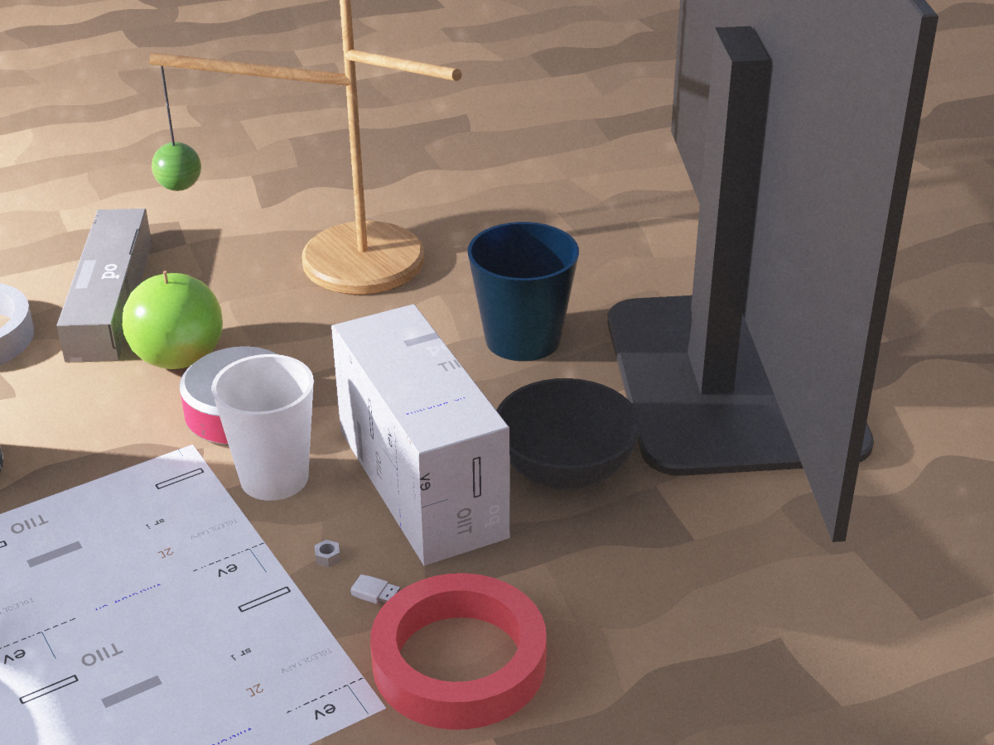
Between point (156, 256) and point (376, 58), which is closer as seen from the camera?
point (376, 58)

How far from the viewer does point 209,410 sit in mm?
1074

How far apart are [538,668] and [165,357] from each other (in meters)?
0.417

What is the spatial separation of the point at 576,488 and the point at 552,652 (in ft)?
0.468

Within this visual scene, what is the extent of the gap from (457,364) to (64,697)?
1.076 ft

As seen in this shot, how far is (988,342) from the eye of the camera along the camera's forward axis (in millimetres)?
1193

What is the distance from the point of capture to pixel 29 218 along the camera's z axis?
1.363 meters

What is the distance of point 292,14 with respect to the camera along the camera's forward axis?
1.739 m

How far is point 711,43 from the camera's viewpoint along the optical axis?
113.9 centimetres

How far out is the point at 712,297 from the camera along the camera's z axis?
1.071 m

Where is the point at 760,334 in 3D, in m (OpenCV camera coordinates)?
(0.184, -0.027, 1.037)

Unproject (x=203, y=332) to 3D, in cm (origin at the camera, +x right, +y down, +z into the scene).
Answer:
(-22.4, -3.1, 113.8)

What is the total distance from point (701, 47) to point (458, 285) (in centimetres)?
28.1

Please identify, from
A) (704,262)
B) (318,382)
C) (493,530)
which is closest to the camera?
(493,530)

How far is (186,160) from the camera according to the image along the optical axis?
1.206 meters

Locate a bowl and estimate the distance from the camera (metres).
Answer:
(569, 432), 1.092 metres

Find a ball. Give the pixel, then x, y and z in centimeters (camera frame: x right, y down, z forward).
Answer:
(176, 166), at (-25.9, -16.6, 120.3)

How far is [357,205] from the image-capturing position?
1.257 m

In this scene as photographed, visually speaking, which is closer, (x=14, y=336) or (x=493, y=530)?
(x=493, y=530)
